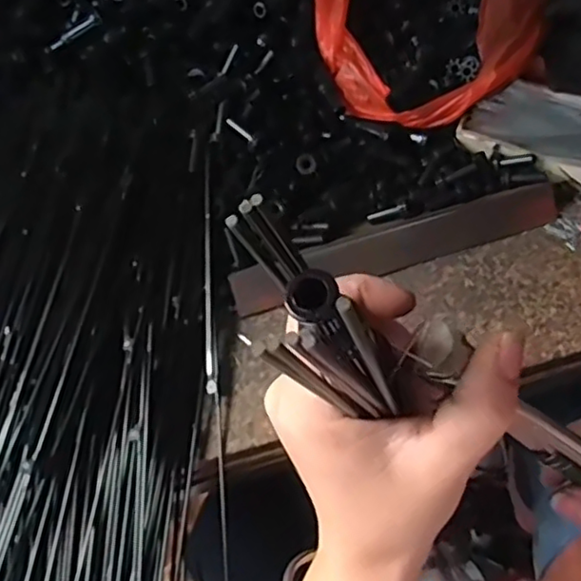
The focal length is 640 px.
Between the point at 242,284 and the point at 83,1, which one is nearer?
the point at 242,284

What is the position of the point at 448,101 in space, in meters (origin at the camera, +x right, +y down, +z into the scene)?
(0.140, -0.168, 0.542)

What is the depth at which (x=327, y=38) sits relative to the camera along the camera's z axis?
582mm

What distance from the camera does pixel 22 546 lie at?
44.2 cm

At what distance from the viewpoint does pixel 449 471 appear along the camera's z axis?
0.690ft

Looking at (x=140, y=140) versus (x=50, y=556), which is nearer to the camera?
(x=50, y=556)

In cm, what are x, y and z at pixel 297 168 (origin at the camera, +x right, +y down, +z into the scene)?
(0.7, -10.9, 56.3)

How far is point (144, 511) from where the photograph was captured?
46.3 cm

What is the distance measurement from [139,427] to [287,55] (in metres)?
0.357

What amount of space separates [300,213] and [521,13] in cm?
26.8

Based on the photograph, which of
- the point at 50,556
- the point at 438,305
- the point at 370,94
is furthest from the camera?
the point at 370,94

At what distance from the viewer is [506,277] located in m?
0.521

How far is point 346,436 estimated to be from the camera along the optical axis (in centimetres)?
21.6

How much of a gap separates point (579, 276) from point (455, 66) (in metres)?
0.226

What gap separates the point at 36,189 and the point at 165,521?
0.275 metres

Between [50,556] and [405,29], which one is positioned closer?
[50,556]

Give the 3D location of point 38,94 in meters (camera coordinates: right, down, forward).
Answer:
(-0.227, -0.180, 0.597)

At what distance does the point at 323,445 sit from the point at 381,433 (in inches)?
0.79

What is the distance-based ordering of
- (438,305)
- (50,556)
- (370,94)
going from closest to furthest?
(50,556), (438,305), (370,94)

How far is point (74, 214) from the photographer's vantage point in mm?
526

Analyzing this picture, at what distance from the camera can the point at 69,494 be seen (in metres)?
0.456

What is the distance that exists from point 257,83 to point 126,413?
0.989ft

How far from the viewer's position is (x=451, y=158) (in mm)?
551
